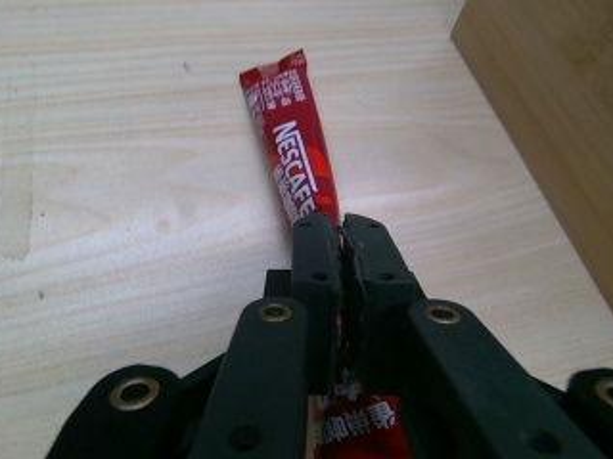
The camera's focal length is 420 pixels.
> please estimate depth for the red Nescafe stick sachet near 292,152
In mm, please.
around 131 mm
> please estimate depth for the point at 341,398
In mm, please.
around 80 mm
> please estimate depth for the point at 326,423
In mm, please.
around 78 mm
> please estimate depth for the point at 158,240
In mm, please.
around 128 mm
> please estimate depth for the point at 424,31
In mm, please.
around 193 mm
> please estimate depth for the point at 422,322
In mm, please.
around 69 mm
